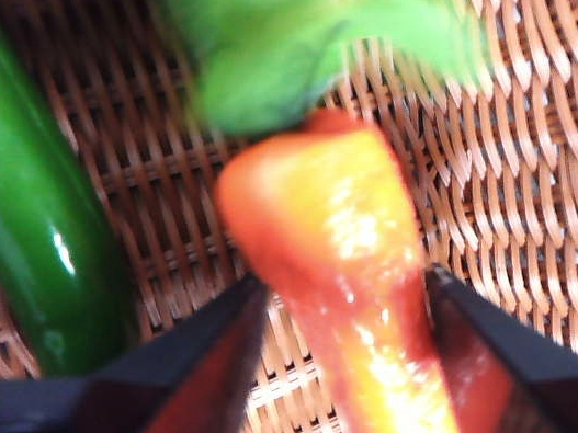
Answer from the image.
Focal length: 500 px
If the image centre were the origin and the x-axis pointed left, would the brown wicker basket at (545, 190)'s x value be negative or positive?

negative

In the camera's view, would moving the gripper a little to the right bring it sideways nearer to the green pepper at (56, 259)?

no

